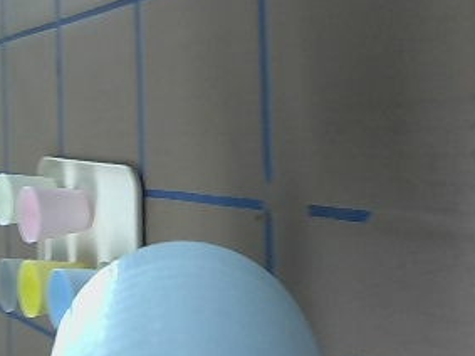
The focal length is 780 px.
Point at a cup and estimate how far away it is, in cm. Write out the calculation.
Pixel: (47, 212)
Edges: (17, 214), (93, 214)
Apparent span = 93 − 17 = 76 px
Physical span ≈ 10.4 cm
Depth = focal length × physical span ÷ apparent span = 780 × 10.4 ÷ 76 = 106.7 cm
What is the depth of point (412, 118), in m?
0.589
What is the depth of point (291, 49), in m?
0.706
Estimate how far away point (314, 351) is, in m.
0.164
